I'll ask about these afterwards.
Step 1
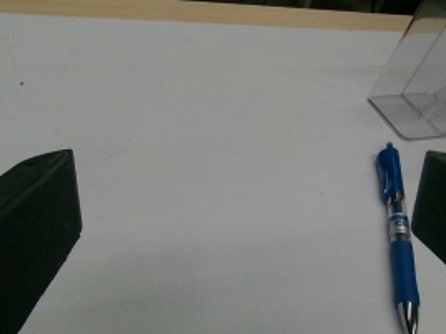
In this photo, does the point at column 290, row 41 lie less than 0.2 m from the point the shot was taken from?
no
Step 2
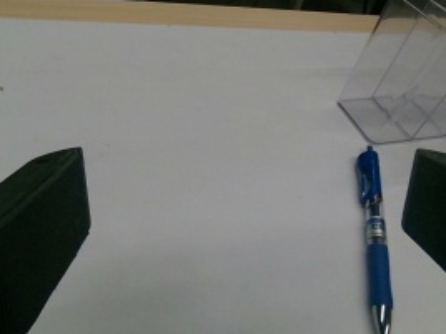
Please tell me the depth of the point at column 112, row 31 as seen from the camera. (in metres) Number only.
0.340
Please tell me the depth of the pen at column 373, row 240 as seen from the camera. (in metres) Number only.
0.217
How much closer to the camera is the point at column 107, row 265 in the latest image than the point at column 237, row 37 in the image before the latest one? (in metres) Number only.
0.183
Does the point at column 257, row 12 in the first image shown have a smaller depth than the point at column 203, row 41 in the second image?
no
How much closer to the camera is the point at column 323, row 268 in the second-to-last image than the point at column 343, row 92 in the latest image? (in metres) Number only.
0.117
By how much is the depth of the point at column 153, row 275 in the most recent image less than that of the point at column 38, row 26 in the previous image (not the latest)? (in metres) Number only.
0.128
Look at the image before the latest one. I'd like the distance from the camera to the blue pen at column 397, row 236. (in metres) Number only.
0.214
